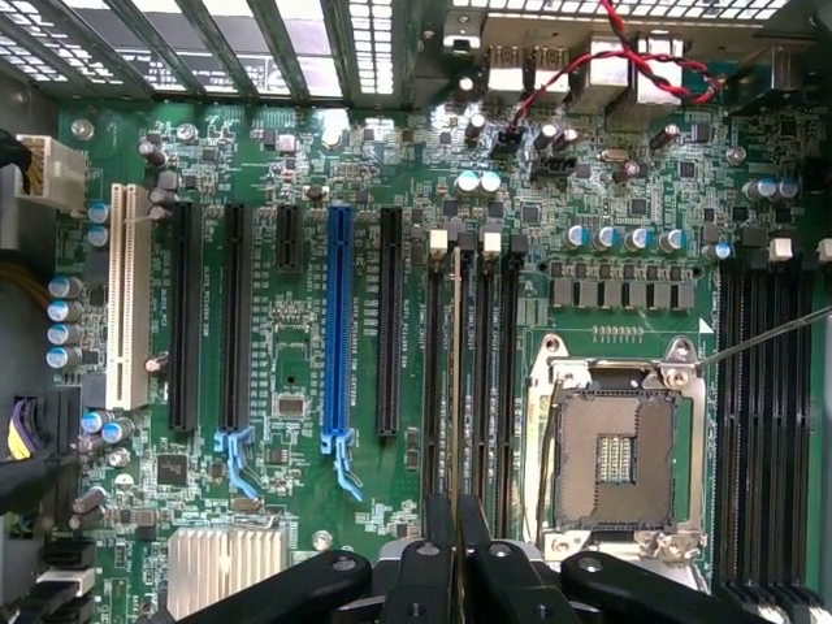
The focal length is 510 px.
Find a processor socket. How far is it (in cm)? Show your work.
Location: (611, 455)
Opposite edges: (612, 529), (616, 392)
Span in pixels = √((616 − 612)² + (529 − 392)²) = 137 px
Physical span ≈ 5.8 cm
Depth = focal length × physical span / span in pixels = 510 × 5.8 / 137 = 21.6 cm
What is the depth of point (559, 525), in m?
0.213
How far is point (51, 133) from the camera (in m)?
0.206
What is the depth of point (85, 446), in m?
0.196
